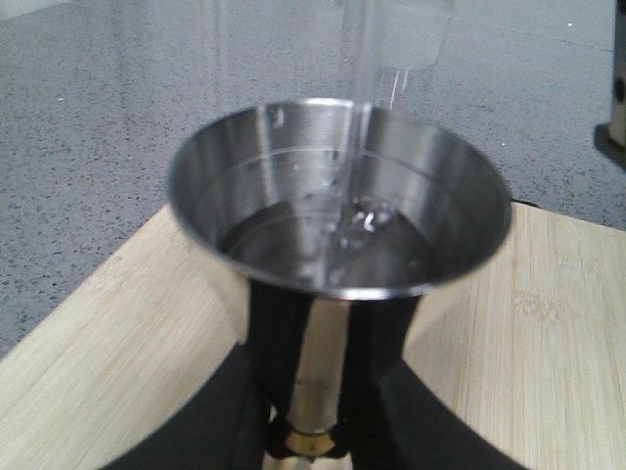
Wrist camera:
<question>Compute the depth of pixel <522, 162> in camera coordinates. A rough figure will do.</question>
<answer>37 centimeters, roughly.</answer>
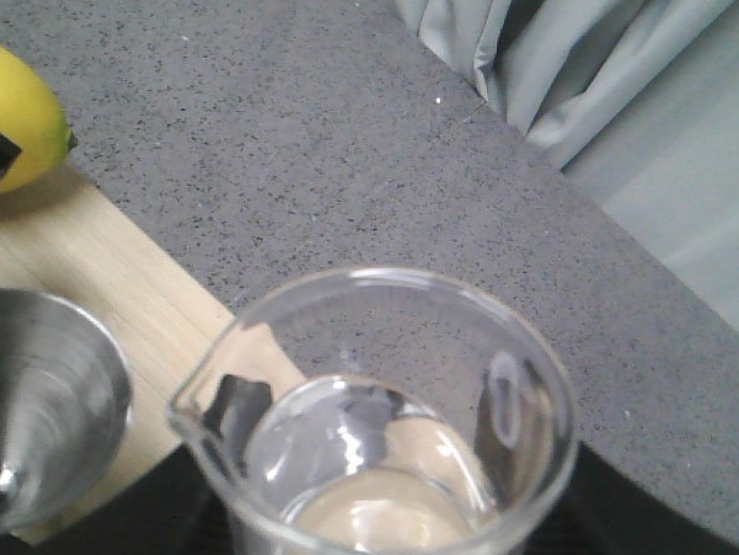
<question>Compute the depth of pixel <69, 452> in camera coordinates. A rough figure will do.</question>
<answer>14 centimeters, roughly.</answer>
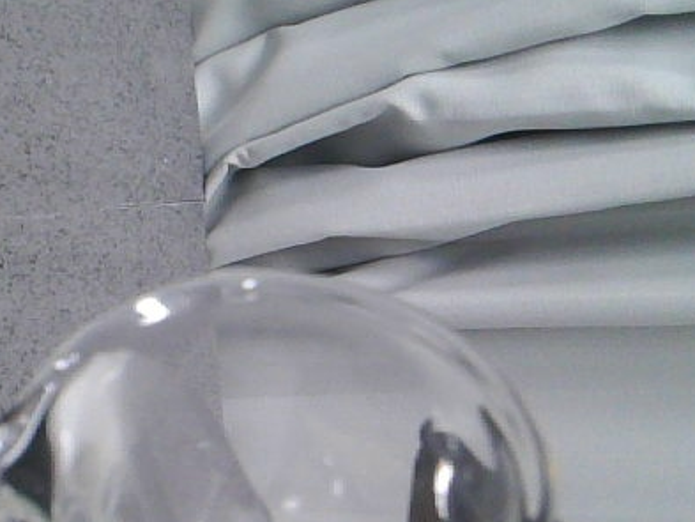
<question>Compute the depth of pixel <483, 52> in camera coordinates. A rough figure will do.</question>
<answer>47 centimeters, roughly.</answer>
